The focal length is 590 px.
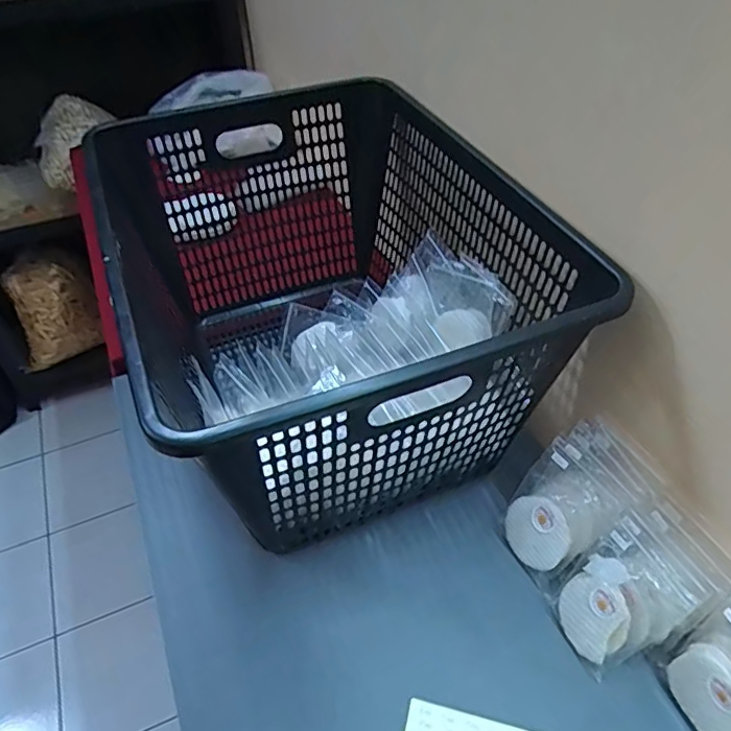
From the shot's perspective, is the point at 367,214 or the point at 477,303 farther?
the point at 367,214

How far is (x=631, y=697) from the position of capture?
0.560 metres

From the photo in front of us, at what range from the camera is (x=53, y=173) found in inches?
65.32

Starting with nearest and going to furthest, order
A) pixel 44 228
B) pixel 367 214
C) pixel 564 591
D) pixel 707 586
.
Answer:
pixel 707 586 → pixel 564 591 → pixel 367 214 → pixel 44 228

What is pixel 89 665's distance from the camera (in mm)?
1571

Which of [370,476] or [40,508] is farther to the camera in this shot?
[40,508]

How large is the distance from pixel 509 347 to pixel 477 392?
68 millimetres

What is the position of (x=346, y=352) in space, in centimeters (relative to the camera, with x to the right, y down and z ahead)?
(-2.5, -1.7, 76.1)

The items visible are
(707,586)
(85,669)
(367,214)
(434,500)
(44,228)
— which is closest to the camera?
(707,586)

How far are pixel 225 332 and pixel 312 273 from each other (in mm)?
178

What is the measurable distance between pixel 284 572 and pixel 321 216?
545 millimetres

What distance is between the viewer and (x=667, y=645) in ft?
1.824

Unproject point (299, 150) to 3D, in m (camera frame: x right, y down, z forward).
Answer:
(-0.097, -0.315, 0.860)

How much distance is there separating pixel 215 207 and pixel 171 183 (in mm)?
68

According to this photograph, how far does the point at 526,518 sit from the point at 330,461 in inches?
10.35

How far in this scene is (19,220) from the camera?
1672 mm

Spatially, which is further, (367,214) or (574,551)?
(367,214)

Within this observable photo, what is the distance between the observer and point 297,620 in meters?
0.680

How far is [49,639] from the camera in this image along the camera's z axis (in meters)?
1.535

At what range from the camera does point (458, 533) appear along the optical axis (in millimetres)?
674

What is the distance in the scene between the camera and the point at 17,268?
192.2 cm

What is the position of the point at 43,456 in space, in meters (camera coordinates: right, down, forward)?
(-1.077, 0.306, 1.958)

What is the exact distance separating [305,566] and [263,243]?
50.3 cm
